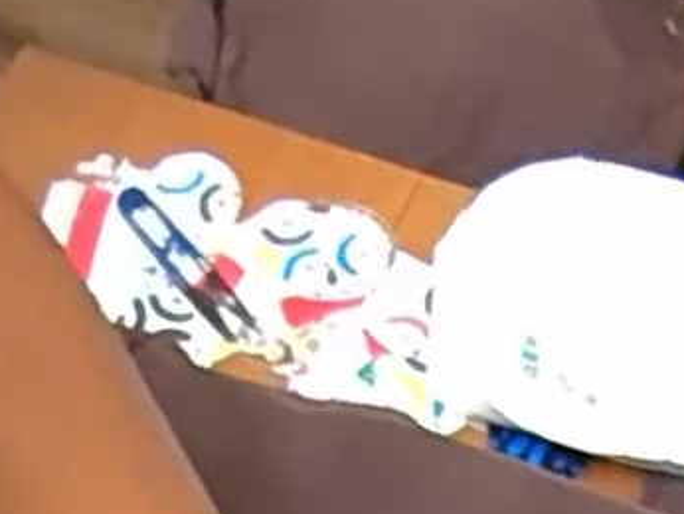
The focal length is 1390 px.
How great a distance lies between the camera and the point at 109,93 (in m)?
0.820

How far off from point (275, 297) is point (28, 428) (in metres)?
0.324

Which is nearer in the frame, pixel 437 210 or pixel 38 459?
pixel 38 459

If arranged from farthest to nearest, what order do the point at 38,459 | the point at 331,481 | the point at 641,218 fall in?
1. the point at 641,218
2. the point at 331,481
3. the point at 38,459

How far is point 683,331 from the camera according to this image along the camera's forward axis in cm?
69.5

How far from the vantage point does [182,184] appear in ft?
2.569

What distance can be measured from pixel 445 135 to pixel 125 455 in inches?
26.37

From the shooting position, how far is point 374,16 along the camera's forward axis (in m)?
1.112

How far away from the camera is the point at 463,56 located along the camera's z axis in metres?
1.085

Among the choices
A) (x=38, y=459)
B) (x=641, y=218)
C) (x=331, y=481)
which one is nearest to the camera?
(x=38, y=459)

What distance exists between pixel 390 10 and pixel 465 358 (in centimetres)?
46.7

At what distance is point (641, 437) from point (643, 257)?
9.3 cm

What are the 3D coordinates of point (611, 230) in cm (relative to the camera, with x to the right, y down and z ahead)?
(14.0, -1.4, 71.8)

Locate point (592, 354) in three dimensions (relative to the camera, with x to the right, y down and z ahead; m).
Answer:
(0.128, 0.050, 0.706)

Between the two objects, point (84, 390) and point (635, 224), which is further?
point (635, 224)

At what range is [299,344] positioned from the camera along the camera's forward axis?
719 millimetres

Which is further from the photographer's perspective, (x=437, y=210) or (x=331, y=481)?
(x=437, y=210)

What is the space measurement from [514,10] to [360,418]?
1.920 ft

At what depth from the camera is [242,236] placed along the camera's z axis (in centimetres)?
76.0

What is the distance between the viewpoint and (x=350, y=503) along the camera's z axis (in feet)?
1.857

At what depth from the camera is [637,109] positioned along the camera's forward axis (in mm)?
1047

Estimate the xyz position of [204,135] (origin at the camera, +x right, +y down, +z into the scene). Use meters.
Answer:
(-0.077, -0.068, 0.810)

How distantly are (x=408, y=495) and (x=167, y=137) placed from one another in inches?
12.70
